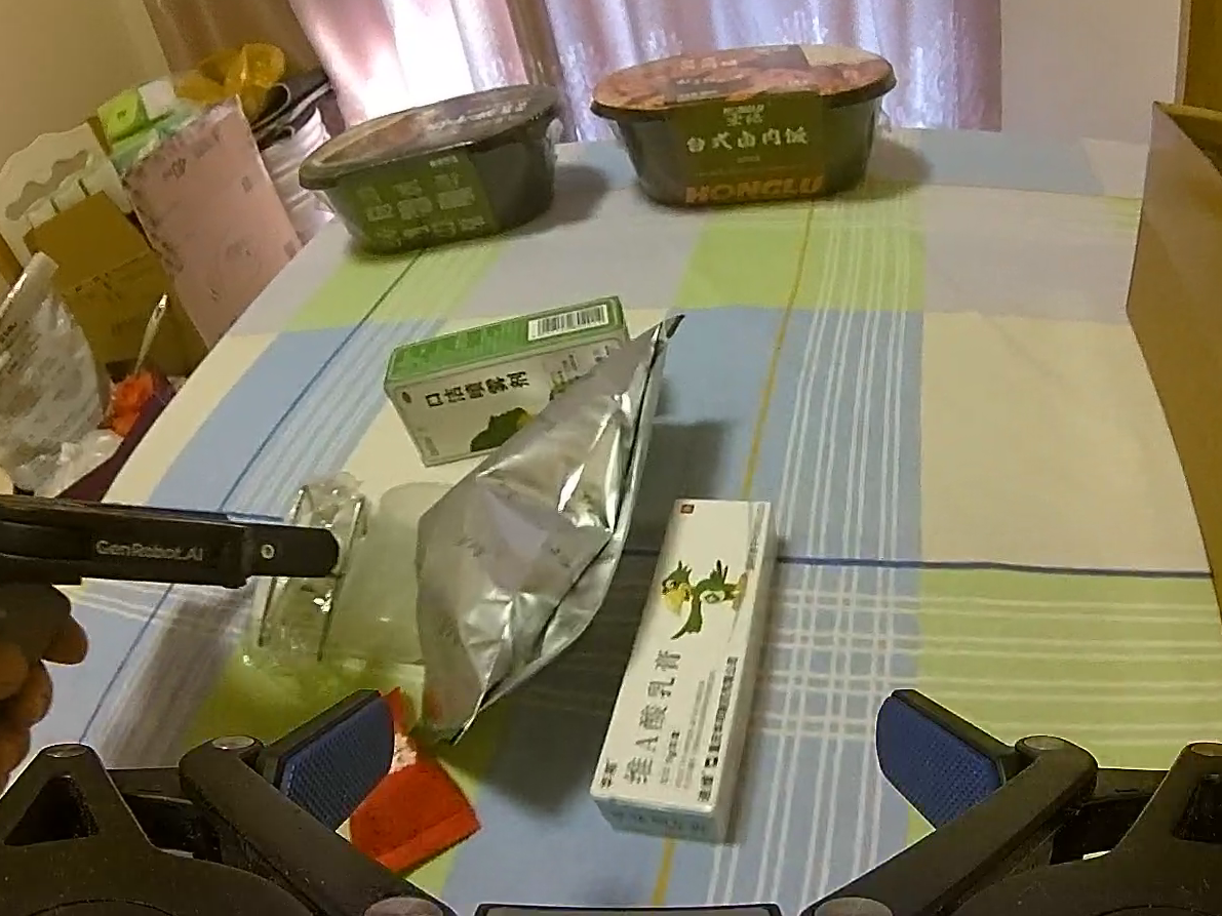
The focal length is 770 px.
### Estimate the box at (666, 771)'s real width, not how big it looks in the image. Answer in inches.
about 1.6 in

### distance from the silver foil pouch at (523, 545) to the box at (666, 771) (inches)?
about 3.4 in

